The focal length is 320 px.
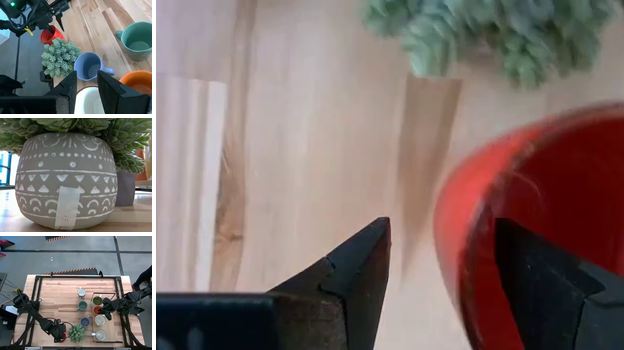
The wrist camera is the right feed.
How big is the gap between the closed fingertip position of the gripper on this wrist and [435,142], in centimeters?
8.1

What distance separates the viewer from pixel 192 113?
177 mm

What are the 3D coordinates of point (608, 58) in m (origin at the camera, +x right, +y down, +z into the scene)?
(0.132, -0.071, 0.178)

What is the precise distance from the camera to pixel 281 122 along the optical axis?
178mm

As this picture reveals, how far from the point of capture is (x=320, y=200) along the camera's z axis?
7.08 inches

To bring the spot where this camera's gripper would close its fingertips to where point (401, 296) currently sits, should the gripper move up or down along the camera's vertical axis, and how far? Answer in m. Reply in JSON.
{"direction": "down", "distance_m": 0.051}

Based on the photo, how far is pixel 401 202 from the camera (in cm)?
18.1

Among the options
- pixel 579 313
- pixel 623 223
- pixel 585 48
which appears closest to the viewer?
pixel 579 313

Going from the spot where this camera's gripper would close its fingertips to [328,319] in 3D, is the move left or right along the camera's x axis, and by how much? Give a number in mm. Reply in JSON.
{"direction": "left", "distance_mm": 30}

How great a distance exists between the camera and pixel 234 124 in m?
0.18

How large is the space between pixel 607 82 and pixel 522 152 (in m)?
0.15

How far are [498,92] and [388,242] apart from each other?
4.90 inches

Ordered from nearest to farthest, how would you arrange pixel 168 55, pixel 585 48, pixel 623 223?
pixel 585 48 < pixel 623 223 < pixel 168 55

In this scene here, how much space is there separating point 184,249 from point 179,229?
1.1 cm

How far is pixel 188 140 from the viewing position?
17.7cm

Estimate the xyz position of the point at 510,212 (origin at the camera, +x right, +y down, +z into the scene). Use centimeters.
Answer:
(6.6, 2.1, 16.8)

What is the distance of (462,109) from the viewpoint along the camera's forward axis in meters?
0.18

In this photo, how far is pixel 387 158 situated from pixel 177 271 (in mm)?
129

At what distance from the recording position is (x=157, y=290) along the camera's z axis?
0.593ft

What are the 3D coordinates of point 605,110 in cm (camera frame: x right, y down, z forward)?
(5.7, -1.7, 7.8)

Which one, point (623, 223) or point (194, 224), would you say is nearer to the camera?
point (623, 223)

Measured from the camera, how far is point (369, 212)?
0.18 metres

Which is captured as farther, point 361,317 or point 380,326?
point 380,326

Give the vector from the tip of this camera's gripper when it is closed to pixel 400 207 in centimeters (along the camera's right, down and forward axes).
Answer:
(-1.4, -0.1, 7.3)

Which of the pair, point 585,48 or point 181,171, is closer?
point 585,48

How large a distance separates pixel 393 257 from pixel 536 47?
132 mm

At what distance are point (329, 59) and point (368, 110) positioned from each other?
0.114ft
